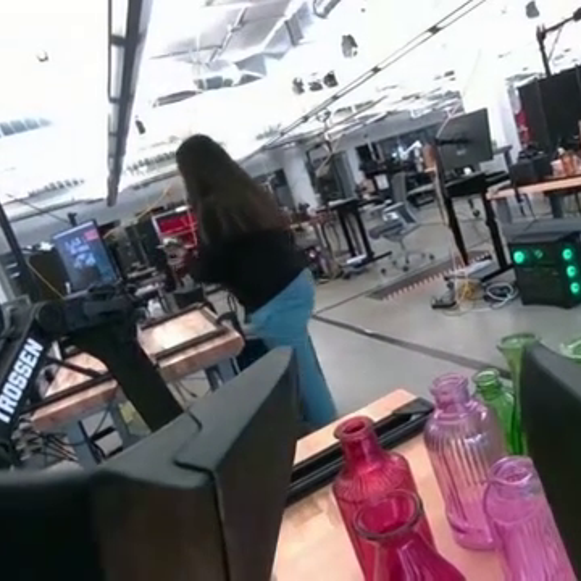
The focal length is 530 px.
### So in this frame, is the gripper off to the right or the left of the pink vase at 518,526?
left

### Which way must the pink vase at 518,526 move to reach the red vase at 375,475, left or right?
left

